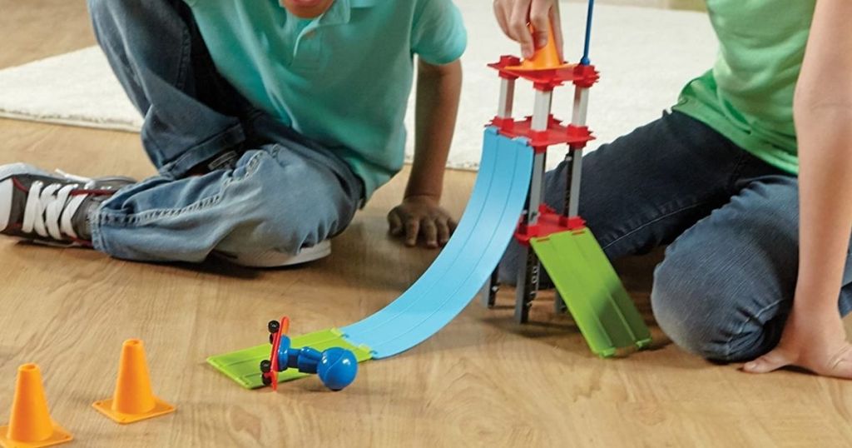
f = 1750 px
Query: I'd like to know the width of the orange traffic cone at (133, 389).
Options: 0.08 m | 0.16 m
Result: 0.08 m
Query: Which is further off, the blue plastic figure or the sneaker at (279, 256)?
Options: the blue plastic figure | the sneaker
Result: the sneaker
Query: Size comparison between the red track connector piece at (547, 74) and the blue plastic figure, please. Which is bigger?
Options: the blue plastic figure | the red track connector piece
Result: the red track connector piece
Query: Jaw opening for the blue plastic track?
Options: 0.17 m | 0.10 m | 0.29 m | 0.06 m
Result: 0.06 m
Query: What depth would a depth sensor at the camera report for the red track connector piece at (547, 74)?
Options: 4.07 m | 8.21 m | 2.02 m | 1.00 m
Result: 2.02 m
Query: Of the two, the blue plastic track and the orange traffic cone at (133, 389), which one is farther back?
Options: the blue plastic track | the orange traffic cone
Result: the blue plastic track
